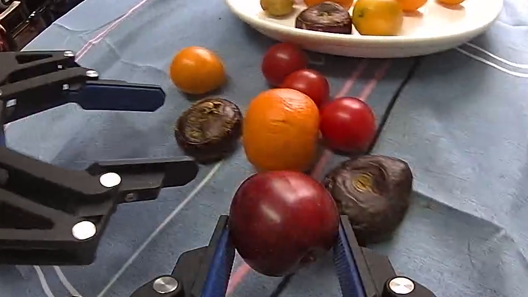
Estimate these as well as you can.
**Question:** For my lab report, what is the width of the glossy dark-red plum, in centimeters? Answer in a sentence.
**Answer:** To grasp the glossy dark-red plum, the gripper must open about 3.8 centimetres.

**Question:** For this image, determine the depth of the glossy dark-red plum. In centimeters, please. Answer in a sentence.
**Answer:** The glossy dark-red plum sits 10.0 centimetres from the camera.

